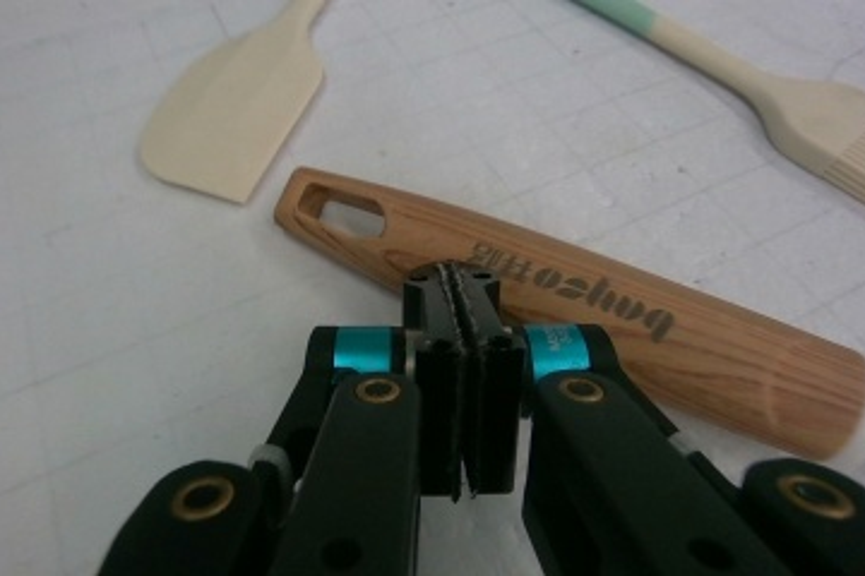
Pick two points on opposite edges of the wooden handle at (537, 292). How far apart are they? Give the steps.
Physical size ≈ 12.5 cm
Endpoints: (283, 195), (862, 416)
Apparent size = sqrt((862 - 283)^2 + (416 - 195)^2) = 620 px
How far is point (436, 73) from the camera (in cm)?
16.3
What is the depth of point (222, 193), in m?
0.137
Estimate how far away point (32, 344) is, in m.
0.114
